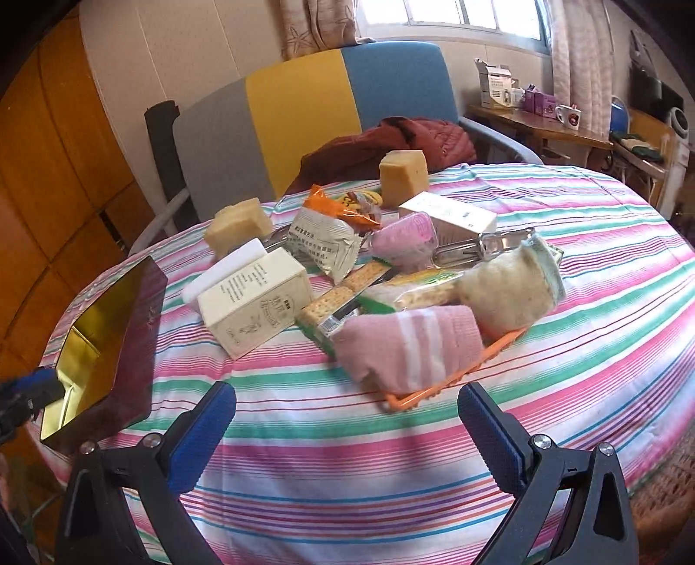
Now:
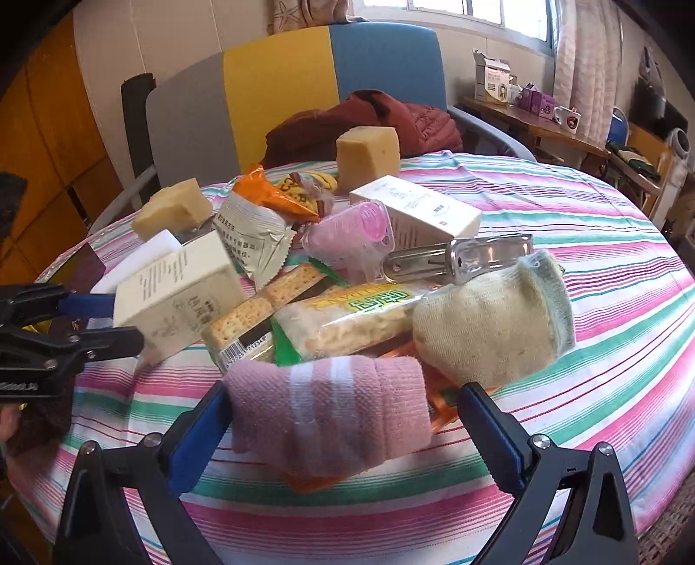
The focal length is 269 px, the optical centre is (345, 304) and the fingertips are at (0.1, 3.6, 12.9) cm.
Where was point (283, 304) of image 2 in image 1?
[363, 288]
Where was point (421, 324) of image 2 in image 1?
[466, 287]
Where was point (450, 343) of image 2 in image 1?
[485, 297]
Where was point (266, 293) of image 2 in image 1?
[346, 283]
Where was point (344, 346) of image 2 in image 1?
[418, 307]
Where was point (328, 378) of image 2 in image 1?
[421, 315]
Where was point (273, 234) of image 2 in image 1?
[346, 239]
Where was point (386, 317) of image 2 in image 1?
[441, 288]
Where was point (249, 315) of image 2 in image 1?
[336, 299]
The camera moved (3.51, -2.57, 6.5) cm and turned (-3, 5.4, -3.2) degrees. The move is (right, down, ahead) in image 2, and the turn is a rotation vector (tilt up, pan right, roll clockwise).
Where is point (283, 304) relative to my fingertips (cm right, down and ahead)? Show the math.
Same point in image 1: (363, 288)
Lens distortion: small
Corrected for the turn = (363, 288) rotated by (3, -5.4, 3.2) degrees = (339, 274)
Disparity in x = 339 - 283 = 56 px
Pixels from centre = 339 - 345 = -6 px
Depth = (focal length * move right - pixels from centre * move ahead) / disparity = (269 * 3.51 - (-6) * 6.5) / 56 = (944.19 - (-39)) / 56 = 983.19 / 56 = 17.6 cm
Right of the camera = (x - centre x) * depth / focal length = (283 - 345) * 17.6 / 269 = -4.1 cm
Down from the camera = (y - centre y) * depth / focal length = (304 - 304) * 17.6 / 269 = 0.0 cm
Offset = (right, down, depth) - fingertips = (-4.1, 0.0, 17.6) - (0.1, 3.6, 12.9) = (-4.2, -3.6, 4.7) cm
If I closed now, would that point be between the fingertips? no
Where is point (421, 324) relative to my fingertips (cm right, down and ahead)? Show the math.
Same point in image 1: (466, 287)
Lens distortion: small
Corrected for the turn = (466, 287) rotated by (3, -5.4, 3.2) degrees = (438, 280)
Disparity in y = 280 - 324 = -44 px
Pixels from centre = 280 - 304 = -24 px
Depth = (focal length * move down - pixels from centre * move ahead) / disparity = (269 * (-2.57) - (-24) * 6.5) / (-44) = (-691.33 - (-156)) / (-44) = -535.33 / (-44) = 12.2 cm
Right of the camera = (x - centre x) * depth / focal length = (421 - 345) * 12.2 / 269 = 3.4 cm
Down from the camera = (y - centre y) * depth / focal length = (324 - 304) * 12.2 / 269 = 0.9 cm
Offset = (right, down, depth) - fingertips = (3.4, 0.9, 12.2) - (0.1, 3.6, 12.9) = (3.3, -2.7, -0.7) cm
If I closed now, would that point be between the fingertips? no
